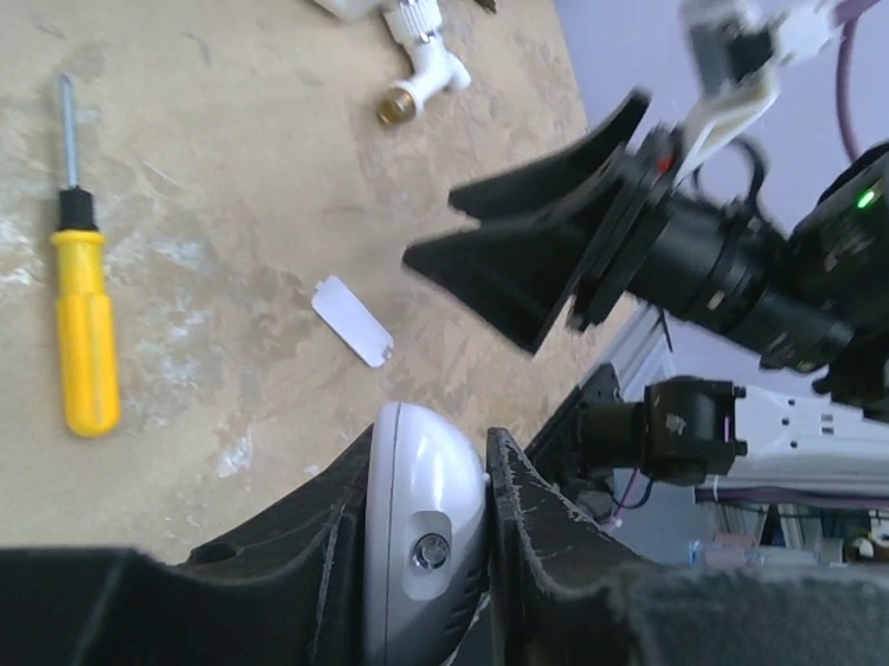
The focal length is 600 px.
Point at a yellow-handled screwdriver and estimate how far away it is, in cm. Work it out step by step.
Position in the image: (82, 305)
Edges: (64, 75), (95, 436)
Size in the image = sqrt((95 - 64)^2 + (436 - 75)^2) = 362 px
Real size: about 15.0 cm
Distance from the camera = focal length * real size / size in the image = 600 * 15.0 / 362 = 24.9 cm
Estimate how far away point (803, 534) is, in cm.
128.7
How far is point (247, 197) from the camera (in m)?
0.32
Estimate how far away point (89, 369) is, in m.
0.23
